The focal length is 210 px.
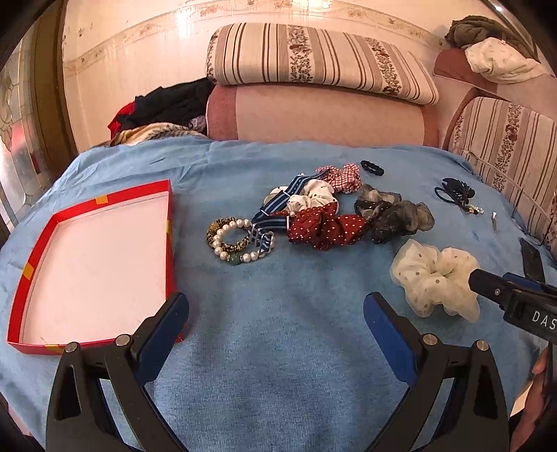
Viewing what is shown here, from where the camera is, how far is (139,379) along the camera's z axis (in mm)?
50

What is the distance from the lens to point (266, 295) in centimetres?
19.5

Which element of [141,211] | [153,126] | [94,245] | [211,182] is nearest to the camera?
[94,245]

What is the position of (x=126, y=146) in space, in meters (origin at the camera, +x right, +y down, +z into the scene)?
(-0.459, -0.263, 0.497)

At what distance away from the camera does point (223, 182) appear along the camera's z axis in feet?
1.164

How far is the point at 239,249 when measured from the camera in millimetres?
236

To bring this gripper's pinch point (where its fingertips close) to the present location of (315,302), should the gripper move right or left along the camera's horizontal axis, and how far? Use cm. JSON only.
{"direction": "right", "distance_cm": 3.6}

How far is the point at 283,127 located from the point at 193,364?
59.5 centimetres

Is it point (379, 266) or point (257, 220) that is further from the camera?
point (257, 220)

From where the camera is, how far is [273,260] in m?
0.232

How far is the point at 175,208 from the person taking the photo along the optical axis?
29.6 cm

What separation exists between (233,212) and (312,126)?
0.421 metres

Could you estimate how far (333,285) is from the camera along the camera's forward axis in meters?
0.206

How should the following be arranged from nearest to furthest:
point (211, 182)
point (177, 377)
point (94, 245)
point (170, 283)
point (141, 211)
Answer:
point (177, 377) → point (170, 283) → point (94, 245) → point (141, 211) → point (211, 182)

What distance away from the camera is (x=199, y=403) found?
0.110m

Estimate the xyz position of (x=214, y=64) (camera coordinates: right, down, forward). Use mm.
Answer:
(-174, -469, 437)

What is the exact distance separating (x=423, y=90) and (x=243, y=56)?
1.829ft

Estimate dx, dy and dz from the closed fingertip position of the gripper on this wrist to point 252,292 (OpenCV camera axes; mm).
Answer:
(-23, 22, 67)

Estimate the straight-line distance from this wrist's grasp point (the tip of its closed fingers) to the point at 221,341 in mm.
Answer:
74

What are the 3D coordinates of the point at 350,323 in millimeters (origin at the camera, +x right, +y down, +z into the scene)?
(65, 81, 171)

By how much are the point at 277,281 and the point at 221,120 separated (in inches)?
21.28

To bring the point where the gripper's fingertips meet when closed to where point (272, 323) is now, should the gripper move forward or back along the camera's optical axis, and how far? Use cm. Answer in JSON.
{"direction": "forward", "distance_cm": 4.0}

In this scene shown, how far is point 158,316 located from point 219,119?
0.620 metres

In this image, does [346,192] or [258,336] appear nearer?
[258,336]

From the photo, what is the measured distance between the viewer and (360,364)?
138mm

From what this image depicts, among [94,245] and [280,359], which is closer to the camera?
[280,359]

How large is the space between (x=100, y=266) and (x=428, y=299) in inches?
14.24
